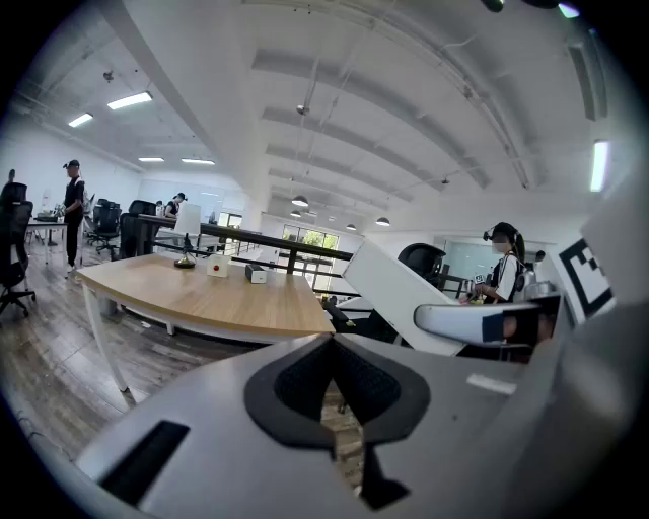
Of the two, the surface at 290,131 and the surface at 379,193, the farther is the surface at 379,193.
Of the surface at 410,200 and the surface at 439,144, the one with the larger depth is the surface at 410,200.
The surface at 375,165 sits three hundred ninety-six centimetres from the camera.
